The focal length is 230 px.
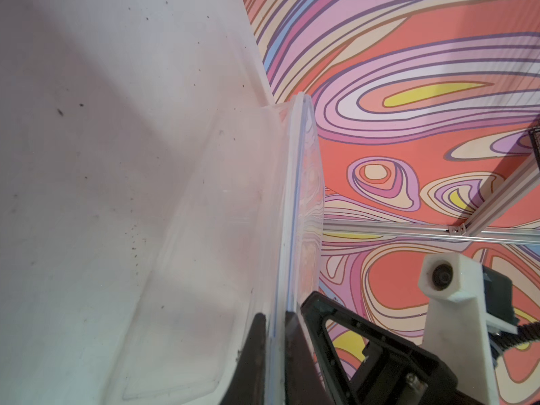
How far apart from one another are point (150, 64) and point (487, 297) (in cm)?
27.4

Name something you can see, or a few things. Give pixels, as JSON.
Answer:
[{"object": "lidded lunch box", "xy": [192, 228]}]

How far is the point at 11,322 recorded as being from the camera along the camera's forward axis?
0.284ft

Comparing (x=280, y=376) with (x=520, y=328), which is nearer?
(x=280, y=376)

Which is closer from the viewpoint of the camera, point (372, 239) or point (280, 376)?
point (280, 376)

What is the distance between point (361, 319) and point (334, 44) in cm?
33.5

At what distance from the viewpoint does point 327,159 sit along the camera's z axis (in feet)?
1.759

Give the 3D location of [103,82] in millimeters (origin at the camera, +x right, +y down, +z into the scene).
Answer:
(-85, -57, 115)

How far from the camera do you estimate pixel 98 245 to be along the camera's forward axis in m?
0.115

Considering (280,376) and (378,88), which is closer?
(280,376)

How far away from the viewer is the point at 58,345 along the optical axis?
0.100m

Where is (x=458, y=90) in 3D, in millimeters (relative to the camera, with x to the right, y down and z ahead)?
(297, -165, 351)

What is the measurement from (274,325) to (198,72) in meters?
0.185

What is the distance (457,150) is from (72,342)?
60.3 cm

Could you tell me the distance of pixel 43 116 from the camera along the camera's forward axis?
0.093 meters

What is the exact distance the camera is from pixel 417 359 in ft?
0.467

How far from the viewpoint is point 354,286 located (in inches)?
27.42

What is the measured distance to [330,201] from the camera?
0.696m
